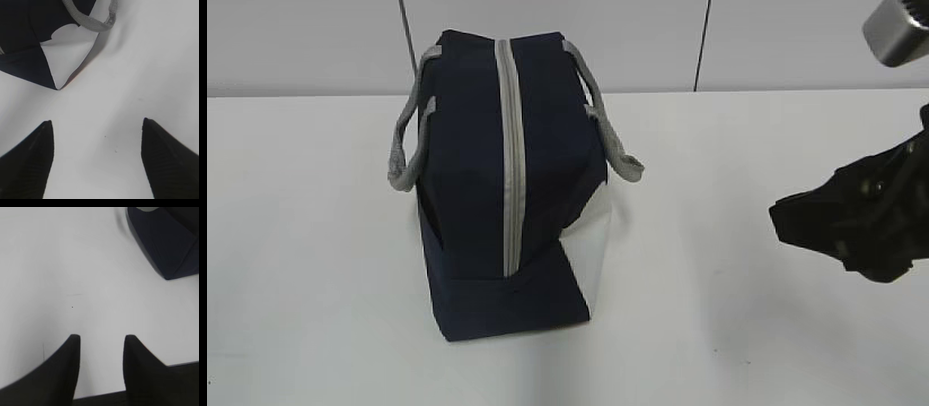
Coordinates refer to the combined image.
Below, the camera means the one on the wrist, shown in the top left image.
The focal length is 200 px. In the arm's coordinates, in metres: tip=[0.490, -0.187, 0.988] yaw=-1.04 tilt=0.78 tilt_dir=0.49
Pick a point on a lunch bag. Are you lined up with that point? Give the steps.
Lunch bag: at (15, 41)
Where the gripper would land if lowered vertically: (90, 154)
Gap right in the image ~ -0.095 m
Gap up in the image ~ 0.130 m
Image right, in the arm's axes = (cos(yaw), sin(yaw)) = (cos(-1.04), sin(-1.04)) = (0.506, -0.862)
Image up, in the arm's axes = (-sin(yaw), cos(yaw)) = (0.862, 0.506)
Move = gap right * image right + gap up * image up = -0.095 * (0.506, -0.862) + 0.130 * (0.862, 0.506) = (0.064, 0.148) m
Target = tip + move = (0.490, -0.187) + (0.064, 0.148) = (0.554, -0.039) m
Length of the move = sqrt(0.064**2 + 0.148**2) = 0.161 m
Lined up (within 0.02 m)? 0.161 >= 0.02, so no
